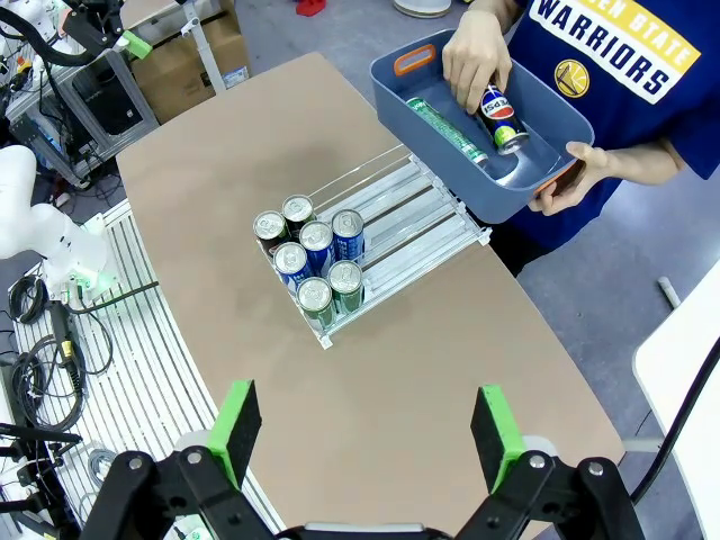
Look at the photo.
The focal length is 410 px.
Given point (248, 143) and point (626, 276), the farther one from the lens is point (626, 276).
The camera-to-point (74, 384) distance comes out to 0.78 m.
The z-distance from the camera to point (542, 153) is 0.53 m.
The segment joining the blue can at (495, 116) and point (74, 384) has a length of 1.03 m.
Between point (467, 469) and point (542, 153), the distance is 0.53 m.
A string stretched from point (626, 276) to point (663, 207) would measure 0.58 m.
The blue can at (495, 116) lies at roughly 0.50 m from the camera.
